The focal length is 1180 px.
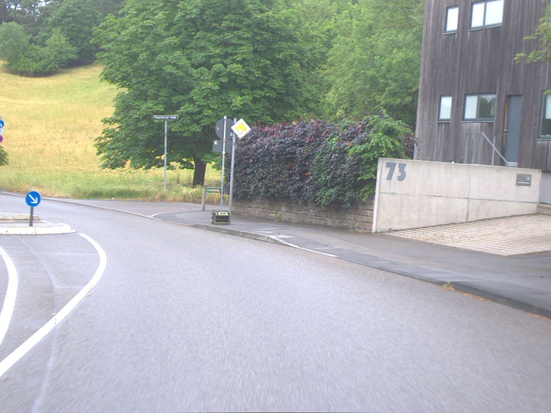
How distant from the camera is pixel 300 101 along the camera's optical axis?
57061 millimetres

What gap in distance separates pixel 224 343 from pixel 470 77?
2699 centimetres

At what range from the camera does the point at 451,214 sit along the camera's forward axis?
2934 cm

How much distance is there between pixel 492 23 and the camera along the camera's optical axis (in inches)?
1417

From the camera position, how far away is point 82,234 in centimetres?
3043

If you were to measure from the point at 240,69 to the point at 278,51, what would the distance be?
4.96 metres

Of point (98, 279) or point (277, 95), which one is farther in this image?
point (277, 95)

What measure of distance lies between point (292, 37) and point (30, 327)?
44.5 metres

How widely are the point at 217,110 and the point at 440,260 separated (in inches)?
1279

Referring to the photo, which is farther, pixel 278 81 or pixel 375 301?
pixel 278 81

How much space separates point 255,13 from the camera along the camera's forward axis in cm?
5582

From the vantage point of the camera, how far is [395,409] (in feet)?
27.1

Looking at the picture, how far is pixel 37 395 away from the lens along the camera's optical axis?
8436 millimetres

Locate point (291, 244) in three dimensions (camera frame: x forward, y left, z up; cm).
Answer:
(2650, -36, -85)

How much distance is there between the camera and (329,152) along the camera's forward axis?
31.4 meters

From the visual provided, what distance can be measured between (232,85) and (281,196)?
21.1 meters

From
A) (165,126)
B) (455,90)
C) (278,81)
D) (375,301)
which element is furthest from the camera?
(278,81)

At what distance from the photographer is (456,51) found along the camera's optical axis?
3807 centimetres

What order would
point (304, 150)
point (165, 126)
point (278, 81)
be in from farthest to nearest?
point (278, 81)
point (165, 126)
point (304, 150)

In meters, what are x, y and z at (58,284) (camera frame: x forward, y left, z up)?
(17.53, 3.22, -1.15)

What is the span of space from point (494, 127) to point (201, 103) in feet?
76.6

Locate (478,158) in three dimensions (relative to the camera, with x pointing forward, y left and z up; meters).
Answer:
(36.34, -6.26, 1.46)

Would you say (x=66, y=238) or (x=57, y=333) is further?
(x=66, y=238)
